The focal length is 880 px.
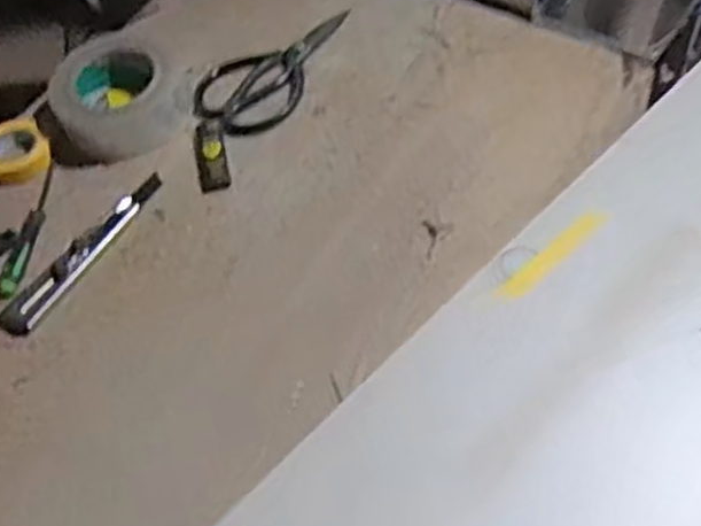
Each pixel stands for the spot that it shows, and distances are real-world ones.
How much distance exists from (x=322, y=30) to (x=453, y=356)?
40.9 cm

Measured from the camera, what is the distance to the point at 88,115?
797 millimetres

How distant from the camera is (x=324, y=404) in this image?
0.64 meters

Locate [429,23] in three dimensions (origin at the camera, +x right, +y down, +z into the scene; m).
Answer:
(0.079, -0.238, 0.874)

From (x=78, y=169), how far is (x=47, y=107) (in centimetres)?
7.4

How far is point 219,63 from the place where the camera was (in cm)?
86.7

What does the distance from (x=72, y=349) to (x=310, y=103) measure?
31.5cm

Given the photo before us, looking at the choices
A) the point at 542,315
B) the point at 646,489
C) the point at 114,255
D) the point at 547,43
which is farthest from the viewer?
the point at 547,43

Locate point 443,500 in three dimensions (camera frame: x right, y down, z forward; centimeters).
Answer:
(6.0, 15.3, 56.7)

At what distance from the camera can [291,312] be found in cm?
68.2

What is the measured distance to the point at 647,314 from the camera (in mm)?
636

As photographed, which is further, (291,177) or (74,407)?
(291,177)

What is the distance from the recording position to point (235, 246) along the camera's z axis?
732mm

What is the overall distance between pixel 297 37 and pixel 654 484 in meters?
0.56

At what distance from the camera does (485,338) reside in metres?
0.63

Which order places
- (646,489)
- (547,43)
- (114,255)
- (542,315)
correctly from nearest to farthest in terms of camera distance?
(646,489)
(542,315)
(114,255)
(547,43)

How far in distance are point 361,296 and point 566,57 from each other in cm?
33.7

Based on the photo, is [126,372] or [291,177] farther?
[291,177]

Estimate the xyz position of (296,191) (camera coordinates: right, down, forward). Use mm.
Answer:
(-47, -62, 761)

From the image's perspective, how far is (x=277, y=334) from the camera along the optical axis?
673 millimetres

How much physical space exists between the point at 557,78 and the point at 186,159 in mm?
351

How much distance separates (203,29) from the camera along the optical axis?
905mm

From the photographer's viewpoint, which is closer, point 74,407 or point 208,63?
point 74,407
